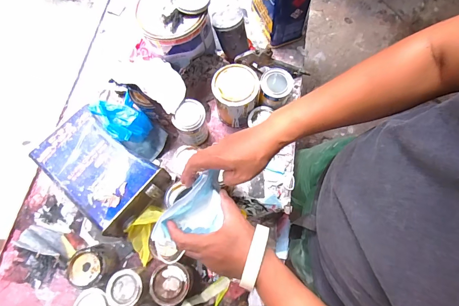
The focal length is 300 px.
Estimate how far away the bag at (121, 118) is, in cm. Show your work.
Edges: (98, 100), (144, 140)
Actual span ≈ 13.5 cm
Span in the image = √((144 - 98)² + (140 - 100)²) = 61 px
Depth = focal length · actual span / span in the image = 300 · 13.5 / 61 = 66.4 cm
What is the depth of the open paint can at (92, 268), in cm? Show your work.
Edges: (67, 279), (115, 250)
Actual span ≈ 11.6 cm
Span in the image = √((115 - 67)² + (279 - 250)²) = 56 px
Depth = focal length · actual span / span in the image = 300 · 11.6 / 56 = 62.1 cm
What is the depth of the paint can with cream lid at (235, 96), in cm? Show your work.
Edges: (235, 63), (235, 128)
Actual span ≈ 15.7 cm
Span in the image = 128 - 63 = 65 px
Depth = focal length · actual span / span in the image = 300 · 15.7 / 65 = 72.5 cm
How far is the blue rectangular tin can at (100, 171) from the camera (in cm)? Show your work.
Edges: (58, 127), (142, 211)
Actual span ≈ 25.9 cm
Span in the image = √((142 - 58)² + (211 - 127)²) = 119 px
Depth = focal length · actual span / span in the image = 300 · 25.9 / 119 = 65.3 cm
